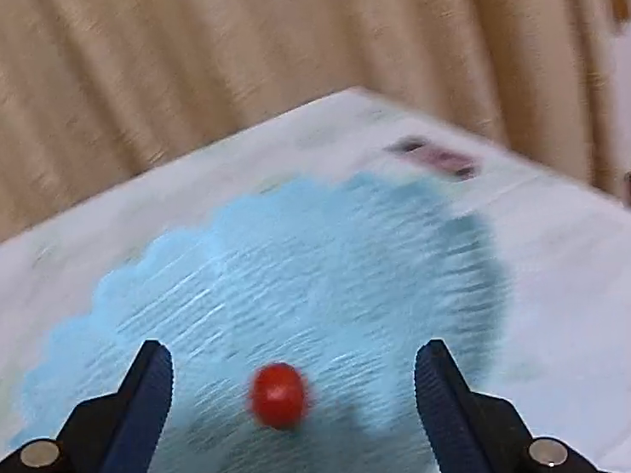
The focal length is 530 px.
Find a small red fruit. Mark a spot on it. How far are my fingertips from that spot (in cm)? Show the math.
Where the fingertips would meet: at (293, 365), depth ≈ 12.9 cm
Small red fruit: at (278, 394), depth ≈ 20.1 cm
Forward = object depth - fingertip depth = 20.1 - 12.9 = 7.2 cm
Right of the fingertips ≈ -0.5 cm
Down from the fingertips ≈ 3.2 cm
Total distance = sqrt(forward^2 + right^2 + down^2) = sqrt(7.2^2 + (-0.5)^2 + 3.2^2) = 7.9 cm
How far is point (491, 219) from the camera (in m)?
0.284
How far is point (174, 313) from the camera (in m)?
0.280
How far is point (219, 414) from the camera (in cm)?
23.2
